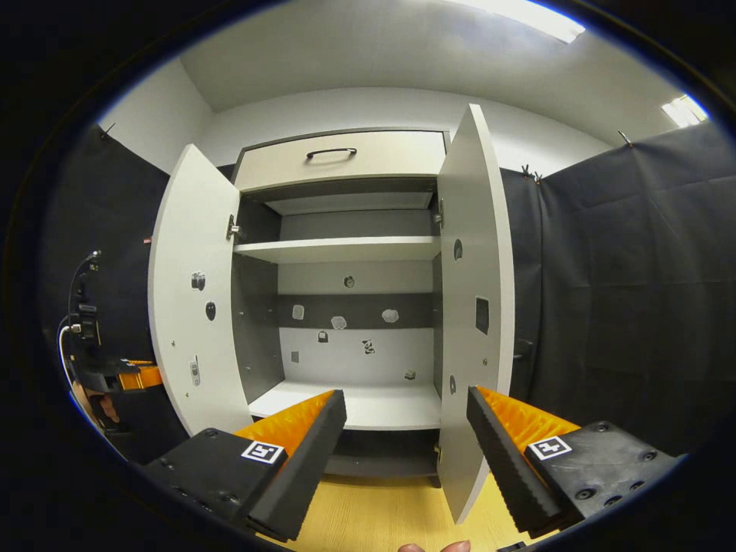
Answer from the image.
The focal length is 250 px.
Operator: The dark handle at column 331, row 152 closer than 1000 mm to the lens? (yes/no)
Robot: Yes.
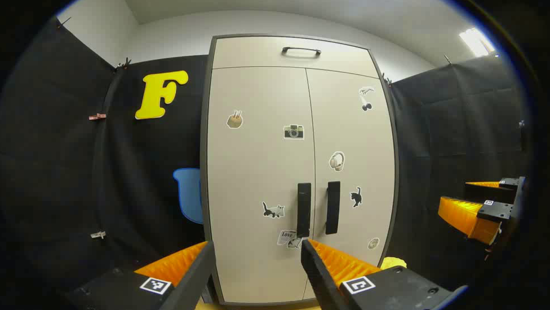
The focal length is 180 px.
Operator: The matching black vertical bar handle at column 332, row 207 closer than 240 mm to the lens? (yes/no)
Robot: No.
